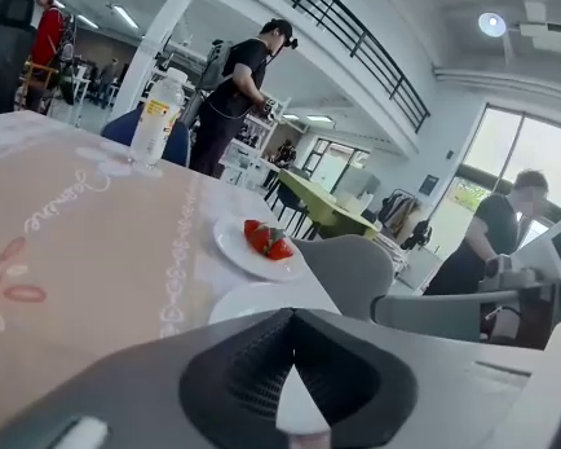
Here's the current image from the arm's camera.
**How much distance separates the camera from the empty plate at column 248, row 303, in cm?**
Depth: 19.1 centimetres.

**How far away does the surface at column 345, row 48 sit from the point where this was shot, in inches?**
Close to 96.2 inches.

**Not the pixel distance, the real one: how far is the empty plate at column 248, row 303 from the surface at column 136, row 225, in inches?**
Roughly 6.2 inches in a straight line.

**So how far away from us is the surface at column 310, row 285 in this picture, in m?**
Estimated at 0.279 metres.

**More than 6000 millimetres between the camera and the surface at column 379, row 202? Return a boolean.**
false

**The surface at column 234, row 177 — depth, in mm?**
About 3465 millimetres from the camera.

